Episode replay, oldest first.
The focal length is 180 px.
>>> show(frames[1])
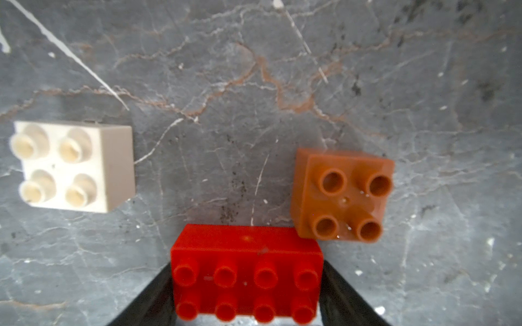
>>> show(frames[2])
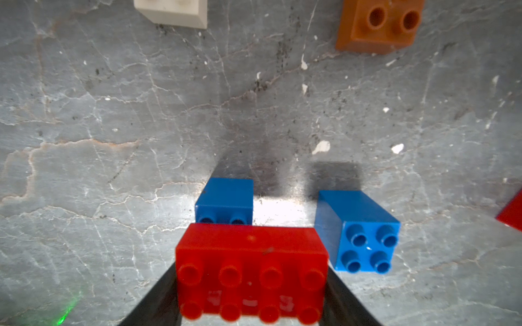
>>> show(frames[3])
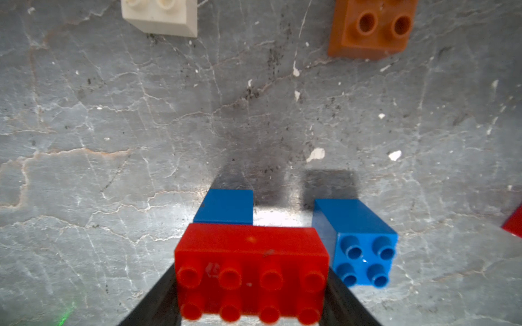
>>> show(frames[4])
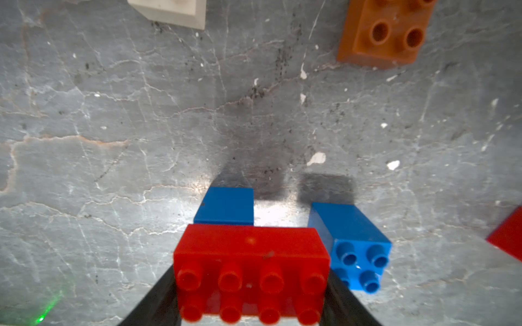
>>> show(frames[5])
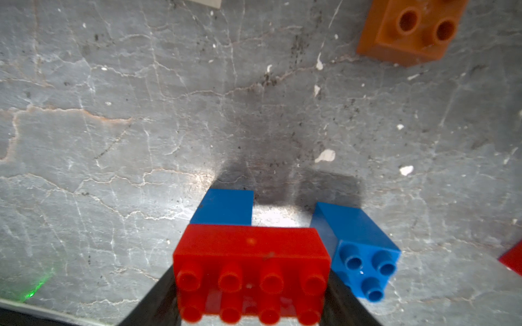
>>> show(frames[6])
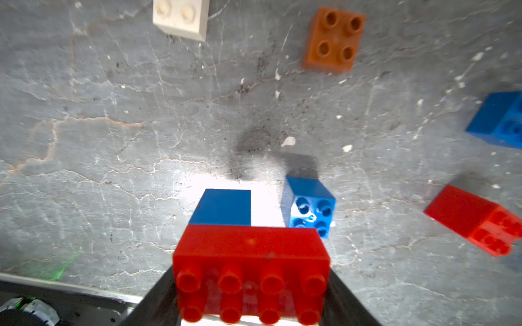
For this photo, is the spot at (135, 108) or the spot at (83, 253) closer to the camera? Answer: the spot at (135, 108)
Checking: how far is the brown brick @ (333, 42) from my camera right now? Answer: 12.7 cm
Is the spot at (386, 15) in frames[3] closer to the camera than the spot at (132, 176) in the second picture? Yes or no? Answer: yes
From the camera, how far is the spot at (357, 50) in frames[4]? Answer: 9.2 cm
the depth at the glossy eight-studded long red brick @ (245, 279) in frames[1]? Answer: 7.7 cm
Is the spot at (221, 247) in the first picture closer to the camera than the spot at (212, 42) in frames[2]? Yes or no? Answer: yes
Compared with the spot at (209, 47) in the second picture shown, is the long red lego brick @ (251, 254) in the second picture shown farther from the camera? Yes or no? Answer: no
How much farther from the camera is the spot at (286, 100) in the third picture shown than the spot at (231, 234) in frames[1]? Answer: 3.1 cm
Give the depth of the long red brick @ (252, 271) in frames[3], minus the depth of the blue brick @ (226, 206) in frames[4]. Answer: -3.1 cm
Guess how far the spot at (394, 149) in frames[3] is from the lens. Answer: 12.6 cm
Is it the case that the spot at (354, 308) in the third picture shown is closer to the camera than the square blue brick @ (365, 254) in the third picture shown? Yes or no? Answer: yes
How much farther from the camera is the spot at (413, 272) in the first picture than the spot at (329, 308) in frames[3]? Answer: 2.3 cm
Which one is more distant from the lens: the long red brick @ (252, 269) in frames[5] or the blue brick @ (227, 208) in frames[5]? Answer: the blue brick
